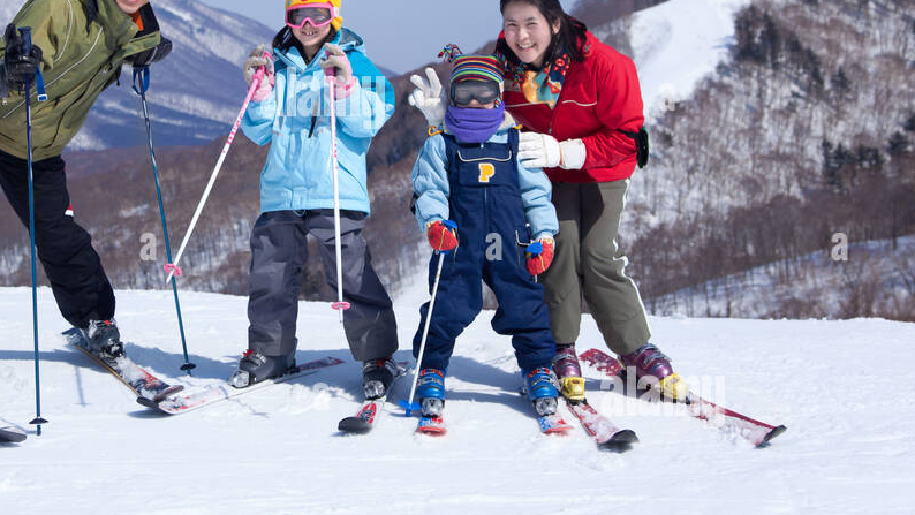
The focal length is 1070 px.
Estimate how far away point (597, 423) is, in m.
3.84
